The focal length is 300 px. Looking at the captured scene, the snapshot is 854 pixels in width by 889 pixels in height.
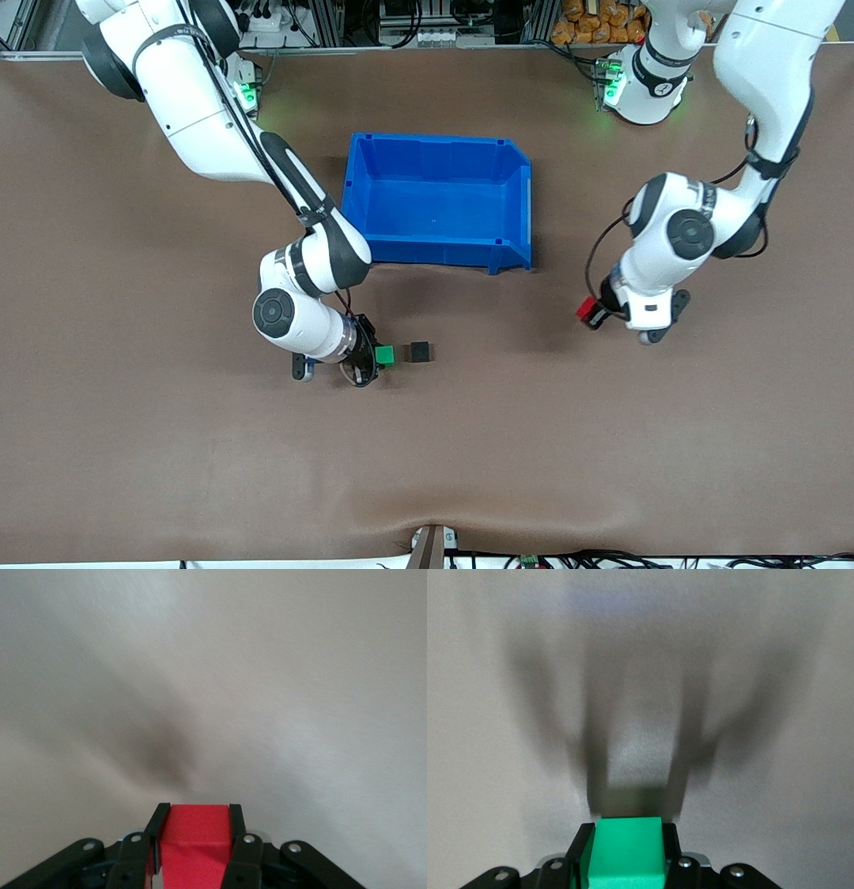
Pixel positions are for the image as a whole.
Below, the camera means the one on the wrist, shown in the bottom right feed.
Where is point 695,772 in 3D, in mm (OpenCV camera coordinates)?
(30, 24, 159)

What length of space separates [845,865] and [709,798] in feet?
0.353

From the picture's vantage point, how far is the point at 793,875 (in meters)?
0.191

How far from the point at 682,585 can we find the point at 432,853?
0.218 metres

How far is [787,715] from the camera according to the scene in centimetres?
14.4

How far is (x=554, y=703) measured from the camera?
5.72 inches

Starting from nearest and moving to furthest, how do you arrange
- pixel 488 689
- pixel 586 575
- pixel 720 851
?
1. pixel 586 575
2. pixel 488 689
3. pixel 720 851

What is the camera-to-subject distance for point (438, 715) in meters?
0.150

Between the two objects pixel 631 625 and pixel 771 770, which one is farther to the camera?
pixel 771 770

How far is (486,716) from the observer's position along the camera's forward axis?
0.491ft

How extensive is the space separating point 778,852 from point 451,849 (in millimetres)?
208

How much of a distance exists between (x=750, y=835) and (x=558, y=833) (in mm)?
118

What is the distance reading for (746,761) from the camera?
0.510 ft

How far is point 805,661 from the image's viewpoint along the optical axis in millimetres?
132

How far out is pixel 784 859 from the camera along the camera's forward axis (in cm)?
18.5

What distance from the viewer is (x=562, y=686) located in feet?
0.464

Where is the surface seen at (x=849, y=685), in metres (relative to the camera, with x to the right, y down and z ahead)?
(0.099, -0.021, 0.136)

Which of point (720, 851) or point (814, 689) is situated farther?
point (720, 851)

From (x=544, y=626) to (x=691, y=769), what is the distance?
0.329 ft

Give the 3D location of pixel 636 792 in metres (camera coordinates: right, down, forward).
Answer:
(-0.002, 0.035, 0.165)

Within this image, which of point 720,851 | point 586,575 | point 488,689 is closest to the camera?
point 586,575

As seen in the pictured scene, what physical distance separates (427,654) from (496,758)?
0.059m

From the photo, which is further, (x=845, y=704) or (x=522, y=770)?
(x=522, y=770)
